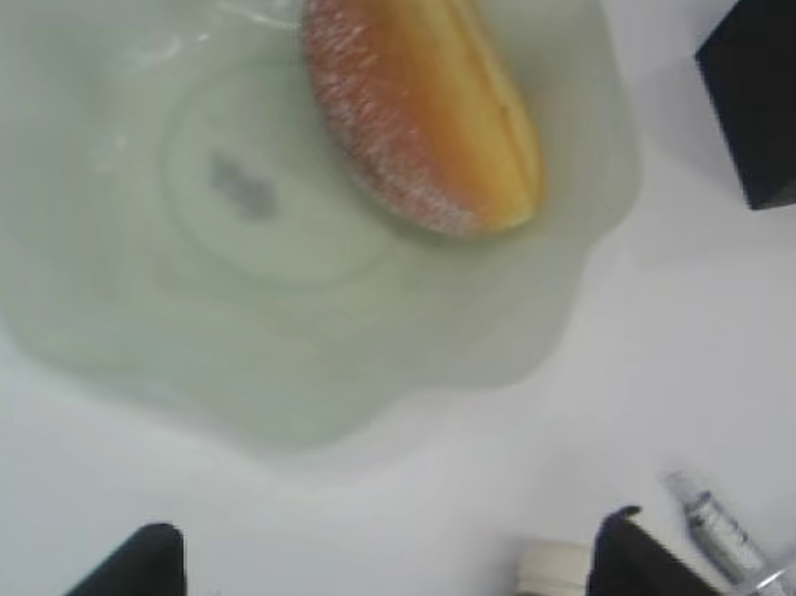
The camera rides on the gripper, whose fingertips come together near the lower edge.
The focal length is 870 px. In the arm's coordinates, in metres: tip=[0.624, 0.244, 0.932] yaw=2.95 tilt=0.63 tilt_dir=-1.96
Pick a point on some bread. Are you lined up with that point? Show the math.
Bread: pixel (419, 101)
Where the gripper would land if it went straight down: (304, 580)
Offset right in the image ≈ 0.027 m
Offset up in the image ≈ 0.142 m
Image right, in the arm's axes = (cos(yaw), sin(yaw)) = (cos(2.95), sin(2.95)) = (-0.982, 0.190)
Image up, in the arm's axes = (-sin(yaw), cos(yaw)) = (-0.190, -0.982)
Move = offset right × image right + offset up × image up = 0.027 × (-0.982, 0.190) + 0.142 × (-0.190, -0.982) = (-0.053, -0.134) m
New position = tip + move = (0.624, 0.244) + (-0.053, -0.134) = (0.571, 0.110) m
Length of the move = √((-0.053)² + (-0.134)²) = 0.144 m
Lined up (within 0.02 m)? 0.144 ≥ 0.02, so no
